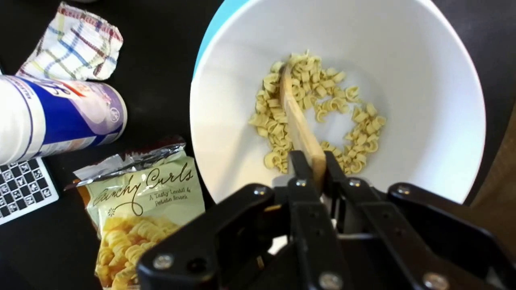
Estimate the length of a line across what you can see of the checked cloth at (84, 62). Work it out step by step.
True span ≈ 13.6 cm
Edge pixels: (43, 36), (108, 77)
Span in the image = sqrt((108 - 43)^2 + (77 - 36)^2) = 77 px
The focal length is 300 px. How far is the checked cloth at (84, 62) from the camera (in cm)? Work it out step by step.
Distance from the camera = focal length * true span / span in the image = 300 * 13.6 / 77 = 53.0 cm
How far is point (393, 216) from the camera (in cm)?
9.7
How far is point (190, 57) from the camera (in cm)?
47.7
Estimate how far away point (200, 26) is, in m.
0.467
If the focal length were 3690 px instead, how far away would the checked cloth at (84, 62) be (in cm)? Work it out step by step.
Distance from the camera = focal length * true span / span in the image = 3690 * 13.6 / 77 = 651.7 cm
